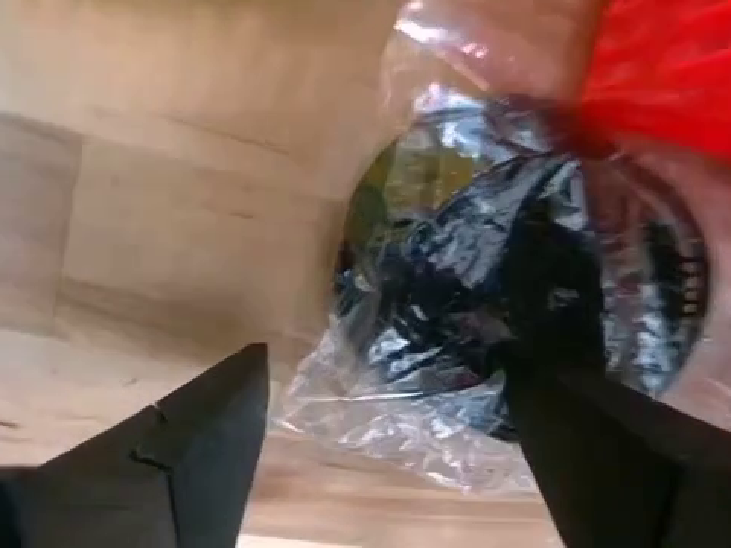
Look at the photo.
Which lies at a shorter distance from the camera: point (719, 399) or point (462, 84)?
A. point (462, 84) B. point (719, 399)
A
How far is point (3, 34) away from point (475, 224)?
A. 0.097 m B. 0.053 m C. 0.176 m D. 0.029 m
A
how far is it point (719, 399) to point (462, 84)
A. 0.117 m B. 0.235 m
A
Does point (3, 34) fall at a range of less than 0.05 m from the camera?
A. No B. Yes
A
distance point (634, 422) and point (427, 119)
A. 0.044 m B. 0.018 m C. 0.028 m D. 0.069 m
D
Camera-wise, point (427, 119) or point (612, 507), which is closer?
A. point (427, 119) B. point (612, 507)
B
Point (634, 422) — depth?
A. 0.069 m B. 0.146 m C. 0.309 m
A
